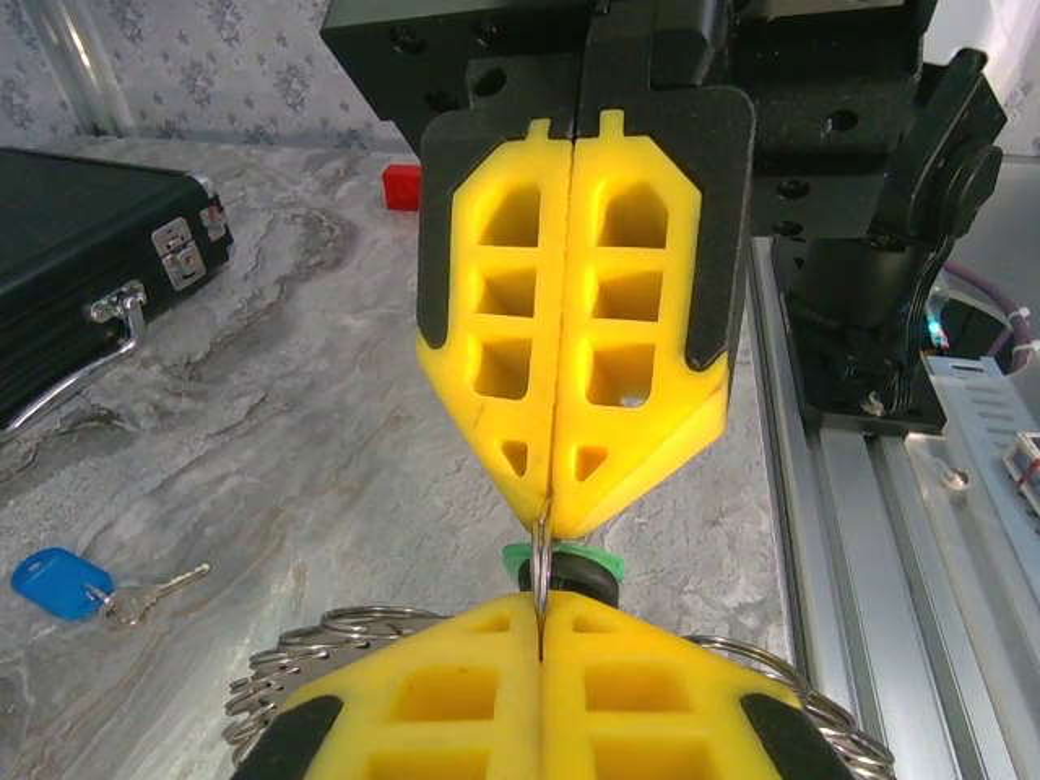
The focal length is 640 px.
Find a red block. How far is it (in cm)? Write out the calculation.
Pixel: (402, 179)
Edges: (402, 164), (402, 210)
Size in pixels = 210 - 164 = 46 px
Actual size: about 3.5 cm
Depth = focal length * actual size / size in pixels = 640 * 3.5 / 46 = 48.7 cm
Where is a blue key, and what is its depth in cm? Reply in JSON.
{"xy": [52, 577], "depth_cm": 26.0}
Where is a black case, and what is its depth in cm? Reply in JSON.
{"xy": [109, 242], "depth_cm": 36.0}
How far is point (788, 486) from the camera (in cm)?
30.2
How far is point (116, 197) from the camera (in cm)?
39.2
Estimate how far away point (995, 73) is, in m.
0.54
